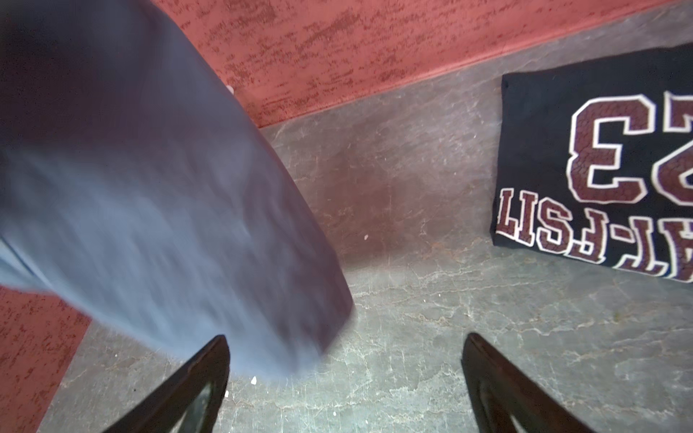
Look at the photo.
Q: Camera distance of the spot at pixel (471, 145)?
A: 347 millimeters
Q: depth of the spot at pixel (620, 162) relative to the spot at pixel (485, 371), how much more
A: 161 millimeters
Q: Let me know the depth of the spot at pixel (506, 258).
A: 270 millimeters
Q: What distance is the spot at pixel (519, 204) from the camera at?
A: 252 millimeters
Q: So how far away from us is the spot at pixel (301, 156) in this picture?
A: 496 millimeters
